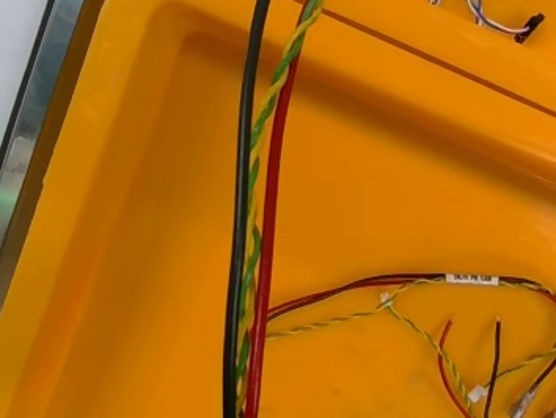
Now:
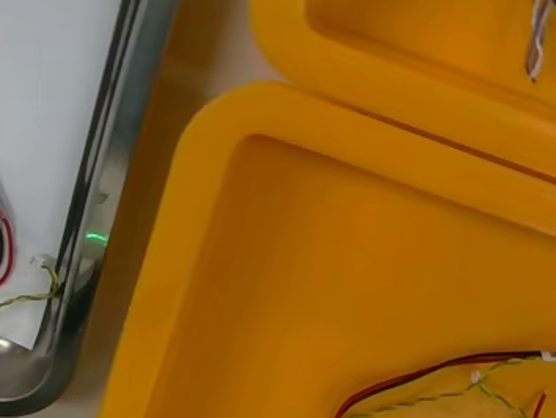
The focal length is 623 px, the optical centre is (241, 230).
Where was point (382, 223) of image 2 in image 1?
[300, 139]
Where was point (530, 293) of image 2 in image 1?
[435, 215]
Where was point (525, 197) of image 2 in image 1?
[407, 71]
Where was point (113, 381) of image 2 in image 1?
[29, 237]
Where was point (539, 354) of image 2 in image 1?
[444, 276]
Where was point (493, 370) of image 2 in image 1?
[402, 290]
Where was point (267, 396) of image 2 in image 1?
[187, 310]
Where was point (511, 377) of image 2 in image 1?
[418, 301]
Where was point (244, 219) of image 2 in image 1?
[173, 127]
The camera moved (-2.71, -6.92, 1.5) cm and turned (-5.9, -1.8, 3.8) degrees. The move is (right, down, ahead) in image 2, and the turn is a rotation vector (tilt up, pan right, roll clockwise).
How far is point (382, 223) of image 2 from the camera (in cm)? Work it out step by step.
Same point in image 1: (300, 139)
Lens distortion: small
Corrected for the turn = (300, 139) rotated by (5.9, 1.8, -3.8) degrees = (313, 67)
Shift in y = 67 - 223 = -156 px
Pixels from centre = 67 - 230 = -163 px
Depth = (focal length * move down - pixels from centre * move ahead) / shift = (623 * (-6.92) - (-163) * 1.5) / (-156) = (-4311.16 - (-244.5)) / (-156) = -4066.66 / (-156) = 26.1 cm
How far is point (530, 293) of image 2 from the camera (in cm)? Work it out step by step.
Same point in image 1: (435, 215)
Lens distortion: small
Corrected for the turn = (435, 215) rotated by (5.9, 1.8, -3.8) degrees = (455, 136)
Shift in y = 136 - 293 = -157 px
Pixels from centre = 136 - 230 = -94 px
Depth = (focal length * move down - pixels from centre * move ahead) / shift = (623 * (-6.92) - (-94) * 1.5) / (-157) = (-4311.16 - (-141)) / (-157) = -4170.16 / (-157) = 26.6 cm
